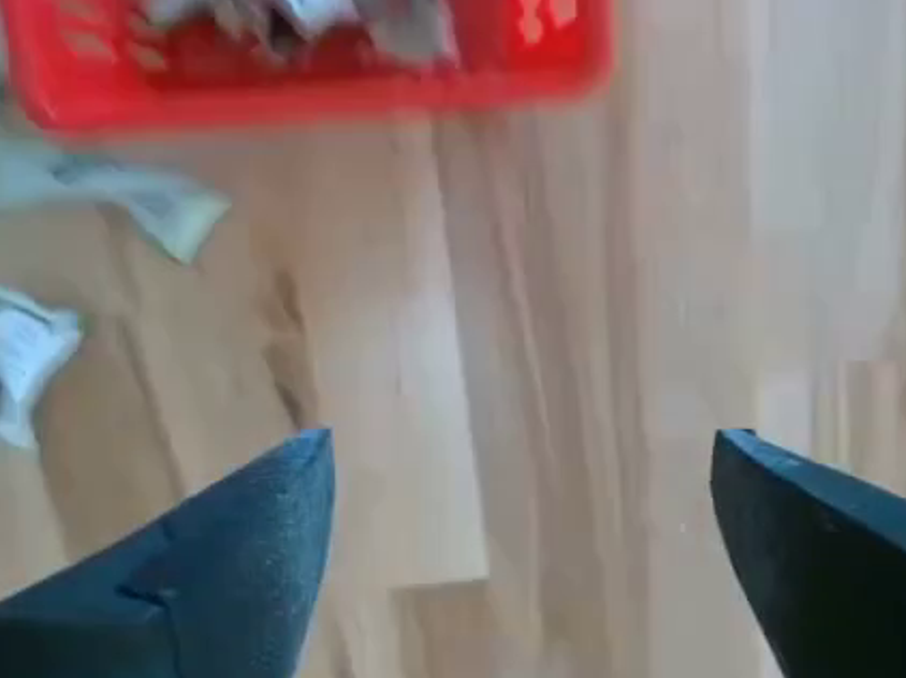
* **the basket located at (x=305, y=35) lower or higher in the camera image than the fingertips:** higher
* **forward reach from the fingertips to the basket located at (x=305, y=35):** 9.3 cm
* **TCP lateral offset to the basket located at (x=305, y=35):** left: 5.0 cm
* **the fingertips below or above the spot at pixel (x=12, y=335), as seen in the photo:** below
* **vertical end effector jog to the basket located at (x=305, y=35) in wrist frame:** up: 6.5 cm
